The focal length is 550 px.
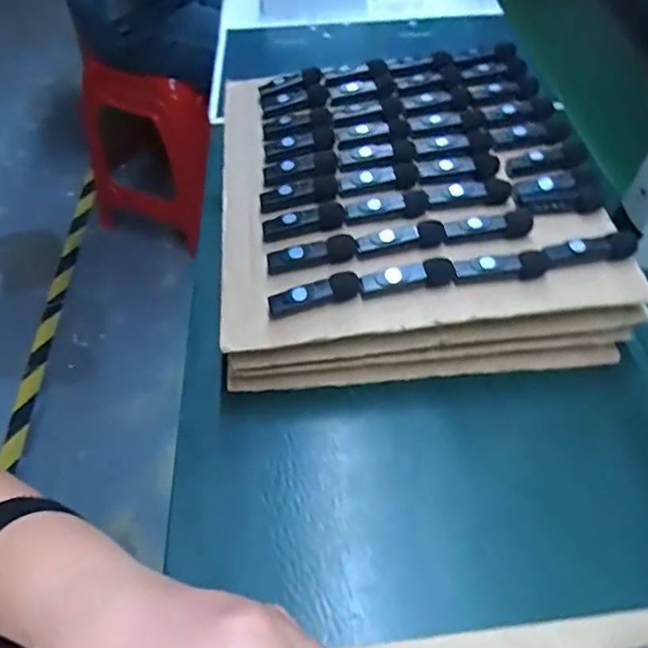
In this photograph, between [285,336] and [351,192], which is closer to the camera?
[285,336]

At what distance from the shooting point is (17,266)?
1430 mm

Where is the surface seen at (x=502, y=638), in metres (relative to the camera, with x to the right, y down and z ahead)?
(0.101, 0.178, 0.309)

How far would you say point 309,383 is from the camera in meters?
0.413

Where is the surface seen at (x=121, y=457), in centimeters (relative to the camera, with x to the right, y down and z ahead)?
(-45.2, 29.9, 121.3)

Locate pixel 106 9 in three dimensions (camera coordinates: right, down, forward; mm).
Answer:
(-420, -607, 1057)

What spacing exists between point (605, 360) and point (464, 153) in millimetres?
201

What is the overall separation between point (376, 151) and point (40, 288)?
1.244m

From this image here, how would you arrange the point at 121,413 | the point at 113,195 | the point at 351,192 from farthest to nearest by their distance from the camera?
the point at 113,195, the point at 121,413, the point at 351,192

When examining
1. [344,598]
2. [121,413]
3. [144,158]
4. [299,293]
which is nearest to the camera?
[344,598]

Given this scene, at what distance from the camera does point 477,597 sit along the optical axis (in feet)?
1.096

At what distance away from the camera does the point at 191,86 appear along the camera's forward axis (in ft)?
3.940

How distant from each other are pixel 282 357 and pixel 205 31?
0.965 metres

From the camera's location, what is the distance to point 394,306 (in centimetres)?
37.9

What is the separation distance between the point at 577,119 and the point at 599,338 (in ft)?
5.711

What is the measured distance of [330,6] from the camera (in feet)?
2.593

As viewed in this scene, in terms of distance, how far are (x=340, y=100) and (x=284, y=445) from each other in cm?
32.3

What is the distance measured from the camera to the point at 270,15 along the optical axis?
31.34 inches

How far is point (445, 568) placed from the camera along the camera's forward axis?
13.52 inches

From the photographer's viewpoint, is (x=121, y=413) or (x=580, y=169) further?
(x=121, y=413)

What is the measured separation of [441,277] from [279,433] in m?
0.160

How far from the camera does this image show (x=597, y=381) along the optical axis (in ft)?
1.338

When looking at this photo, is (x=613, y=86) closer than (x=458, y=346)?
No
